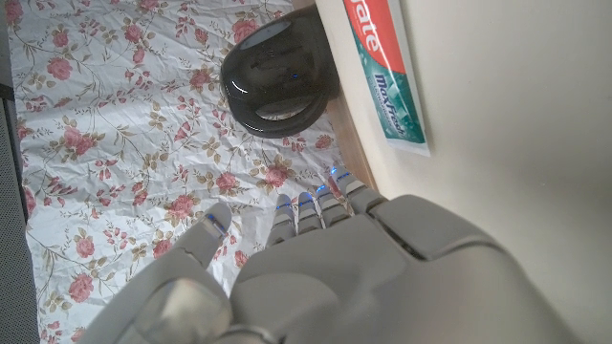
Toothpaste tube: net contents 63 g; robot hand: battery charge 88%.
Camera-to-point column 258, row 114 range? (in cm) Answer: 40.6 cm
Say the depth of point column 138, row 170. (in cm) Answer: 56.2 cm
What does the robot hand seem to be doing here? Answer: Reaching over a flowery cloth
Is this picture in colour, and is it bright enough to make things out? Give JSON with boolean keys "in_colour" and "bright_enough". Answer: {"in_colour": true, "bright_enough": true}
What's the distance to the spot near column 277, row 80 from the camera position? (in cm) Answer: 38.1 cm
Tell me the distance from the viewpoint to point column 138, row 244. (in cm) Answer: 53.5 cm
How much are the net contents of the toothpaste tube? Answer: 63 g
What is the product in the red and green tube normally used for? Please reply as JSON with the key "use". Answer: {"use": "brushing teeth"}
